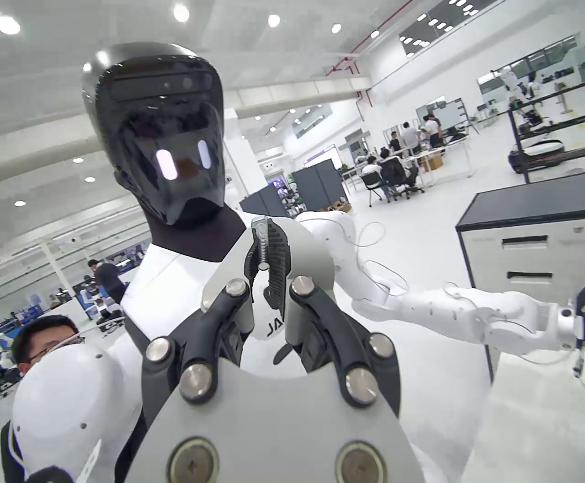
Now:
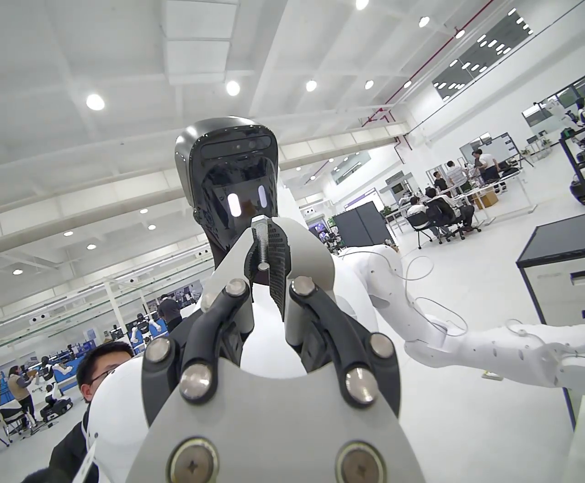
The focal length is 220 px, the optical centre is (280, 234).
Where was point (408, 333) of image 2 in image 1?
[355, 293]
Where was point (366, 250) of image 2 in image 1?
[323, 217]
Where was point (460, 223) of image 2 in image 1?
[408, 184]
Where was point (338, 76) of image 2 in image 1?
[302, 12]
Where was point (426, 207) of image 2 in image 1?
[379, 167]
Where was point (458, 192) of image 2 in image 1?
[409, 154]
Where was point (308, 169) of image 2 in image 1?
[268, 119]
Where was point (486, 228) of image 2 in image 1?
[429, 189]
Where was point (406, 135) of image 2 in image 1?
[369, 90]
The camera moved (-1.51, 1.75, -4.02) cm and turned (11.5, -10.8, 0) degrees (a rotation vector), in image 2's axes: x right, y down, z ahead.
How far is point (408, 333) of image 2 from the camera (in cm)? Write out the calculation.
In image 1: (355, 293)
Lens distortion: too large to triangulate
Estimated depth: about 50.7 cm
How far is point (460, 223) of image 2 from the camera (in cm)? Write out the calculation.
In image 1: (408, 184)
Lens distortion: too large to triangulate
Estimated depth: about 382.2 cm
